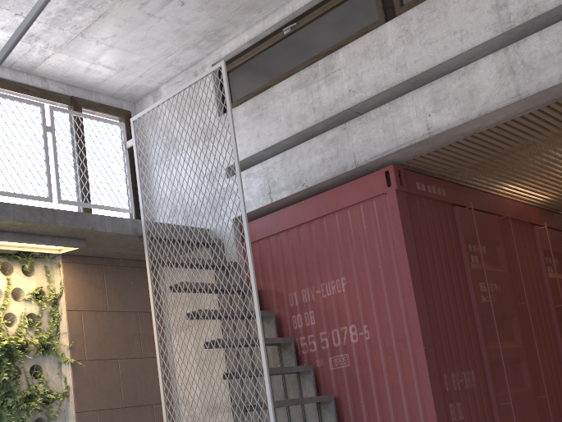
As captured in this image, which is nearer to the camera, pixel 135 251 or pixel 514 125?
pixel 514 125

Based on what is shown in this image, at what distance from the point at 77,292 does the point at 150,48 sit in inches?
104

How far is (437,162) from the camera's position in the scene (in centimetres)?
673

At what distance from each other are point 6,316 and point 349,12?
4345 millimetres

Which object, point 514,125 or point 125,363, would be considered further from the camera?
point 125,363

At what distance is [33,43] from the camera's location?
7249 millimetres

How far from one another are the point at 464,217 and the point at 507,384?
1.66 metres

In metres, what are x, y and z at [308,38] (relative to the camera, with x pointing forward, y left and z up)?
(7.19, -0.26, 1.66)

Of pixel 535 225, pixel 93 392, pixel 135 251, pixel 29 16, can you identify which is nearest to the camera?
pixel 29 16

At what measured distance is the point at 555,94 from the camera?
5.54 meters

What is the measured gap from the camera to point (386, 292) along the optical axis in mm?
6251

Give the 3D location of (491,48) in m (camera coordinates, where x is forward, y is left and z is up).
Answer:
(5.92, -1.66, 1.28)

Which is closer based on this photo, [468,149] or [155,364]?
[468,149]

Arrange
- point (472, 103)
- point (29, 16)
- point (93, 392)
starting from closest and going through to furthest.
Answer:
1. point (29, 16)
2. point (472, 103)
3. point (93, 392)

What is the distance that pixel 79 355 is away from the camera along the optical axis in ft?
22.8

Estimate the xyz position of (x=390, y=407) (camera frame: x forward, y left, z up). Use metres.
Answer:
(6.07, -0.95, -1.69)

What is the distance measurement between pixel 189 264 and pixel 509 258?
11.2ft

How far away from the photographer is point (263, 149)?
728 cm

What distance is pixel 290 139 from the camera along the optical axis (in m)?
7.12

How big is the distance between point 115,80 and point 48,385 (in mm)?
3470

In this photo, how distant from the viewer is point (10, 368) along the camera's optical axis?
255 inches

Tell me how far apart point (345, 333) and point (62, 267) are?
2.91 meters

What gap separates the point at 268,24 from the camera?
7427mm
